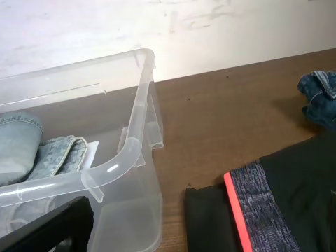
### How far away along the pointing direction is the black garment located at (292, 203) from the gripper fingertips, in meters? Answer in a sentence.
In the pointing direction, the distance still to close between the jaws and the black garment located at (292, 203) is 0.095 meters.

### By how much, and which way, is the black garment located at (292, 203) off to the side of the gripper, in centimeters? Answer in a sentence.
Relative to the jaws, the side-to-side position of the black garment located at (292, 203) is 8.9 centimeters right.

